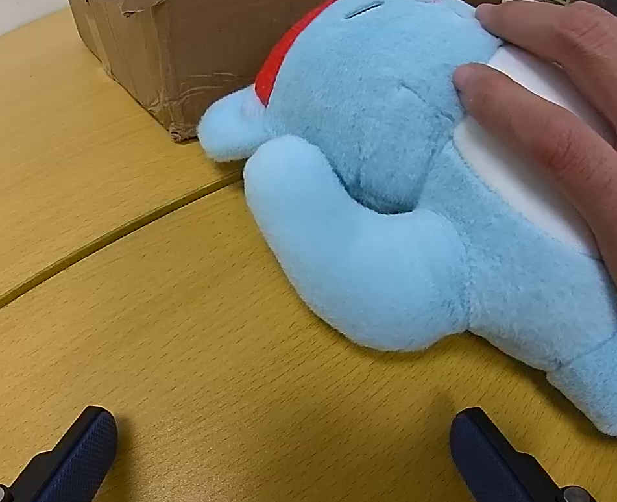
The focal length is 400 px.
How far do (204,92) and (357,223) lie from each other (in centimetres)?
12.0

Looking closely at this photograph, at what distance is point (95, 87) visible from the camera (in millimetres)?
262

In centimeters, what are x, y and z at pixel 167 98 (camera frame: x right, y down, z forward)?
(-6.9, -7.8, 18.1)

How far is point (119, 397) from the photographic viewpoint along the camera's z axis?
112 millimetres

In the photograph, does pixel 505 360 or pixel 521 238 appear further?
pixel 505 360

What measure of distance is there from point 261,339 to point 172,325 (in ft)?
0.105

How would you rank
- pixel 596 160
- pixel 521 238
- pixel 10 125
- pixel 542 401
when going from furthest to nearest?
pixel 10 125, pixel 542 401, pixel 521 238, pixel 596 160

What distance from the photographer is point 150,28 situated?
0.154 m

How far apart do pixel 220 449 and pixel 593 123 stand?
146mm

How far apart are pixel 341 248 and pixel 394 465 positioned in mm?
67

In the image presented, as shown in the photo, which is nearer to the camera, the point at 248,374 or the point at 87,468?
the point at 87,468

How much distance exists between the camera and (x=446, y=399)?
0.120 m

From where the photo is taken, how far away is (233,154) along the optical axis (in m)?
0.150

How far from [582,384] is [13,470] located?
186mm

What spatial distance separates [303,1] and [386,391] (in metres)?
0.180

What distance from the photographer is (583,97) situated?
91mm

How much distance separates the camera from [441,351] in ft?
0.433

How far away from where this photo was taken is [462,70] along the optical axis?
0.101m

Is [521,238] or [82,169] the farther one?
[82,169]

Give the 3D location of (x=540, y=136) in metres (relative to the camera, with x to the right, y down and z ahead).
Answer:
(0.057, -0.029, 0.083)

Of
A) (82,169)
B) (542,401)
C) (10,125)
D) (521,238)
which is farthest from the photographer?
(10,125)

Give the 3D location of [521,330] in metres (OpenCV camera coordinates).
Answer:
(0.063, 0.022, 0.104)

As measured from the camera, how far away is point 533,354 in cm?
10.7
